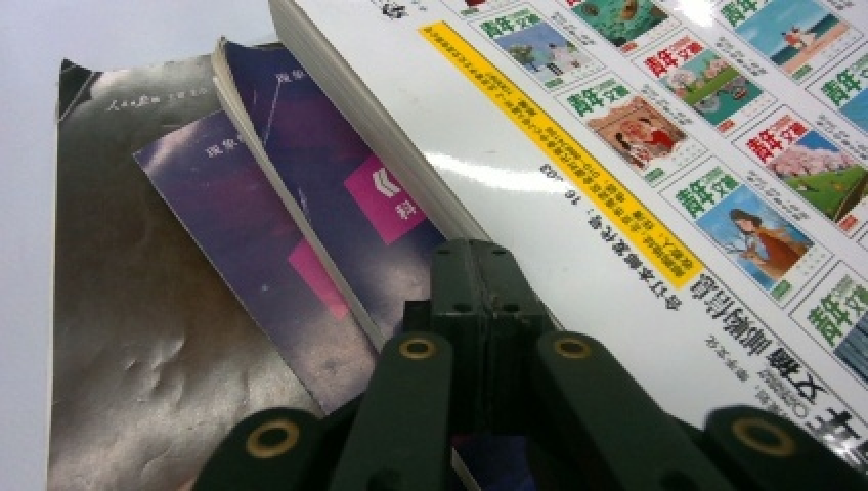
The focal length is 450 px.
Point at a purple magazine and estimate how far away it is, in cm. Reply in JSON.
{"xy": [203, 170], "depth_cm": 13.6}
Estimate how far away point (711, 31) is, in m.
0.146
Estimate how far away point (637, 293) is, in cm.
9.1
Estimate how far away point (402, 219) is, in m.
0.123
